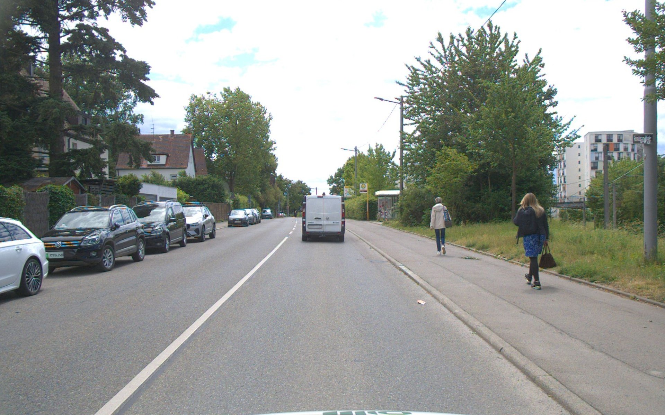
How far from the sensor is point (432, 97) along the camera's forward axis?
127 ft

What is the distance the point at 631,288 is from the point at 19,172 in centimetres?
2613

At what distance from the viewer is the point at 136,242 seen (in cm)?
1670

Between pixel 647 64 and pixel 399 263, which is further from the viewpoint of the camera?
pixel 399 263

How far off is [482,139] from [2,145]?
77.3 ft

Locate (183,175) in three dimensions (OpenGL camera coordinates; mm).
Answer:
(-18881, 3335, -68178)

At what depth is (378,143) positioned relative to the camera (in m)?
61.1

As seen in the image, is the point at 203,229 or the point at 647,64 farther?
the point at 203,229

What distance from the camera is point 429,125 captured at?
1473 inches

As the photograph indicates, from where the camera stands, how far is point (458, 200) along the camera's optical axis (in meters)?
34.0

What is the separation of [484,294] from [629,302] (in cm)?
218

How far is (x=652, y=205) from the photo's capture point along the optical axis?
36.1 ft

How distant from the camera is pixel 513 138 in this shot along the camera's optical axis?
26419 millimetres

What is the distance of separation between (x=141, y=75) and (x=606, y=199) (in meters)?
65.3

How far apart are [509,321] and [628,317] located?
1.62m

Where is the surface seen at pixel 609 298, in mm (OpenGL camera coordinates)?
(4263, -1418, -8782)

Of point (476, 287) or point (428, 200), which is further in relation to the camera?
point (428, 200)

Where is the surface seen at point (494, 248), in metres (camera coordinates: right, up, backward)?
(4.84, -1.30, -17.26)

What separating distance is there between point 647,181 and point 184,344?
30.7ft

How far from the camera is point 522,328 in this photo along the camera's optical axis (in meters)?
6.84

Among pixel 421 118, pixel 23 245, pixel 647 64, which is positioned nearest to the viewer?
pixel 647 64

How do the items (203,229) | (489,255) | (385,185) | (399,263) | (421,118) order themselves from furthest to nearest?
(385,185) > (421,118) > (203,229) > (489,255) > (399,263)

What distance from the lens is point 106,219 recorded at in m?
17.3
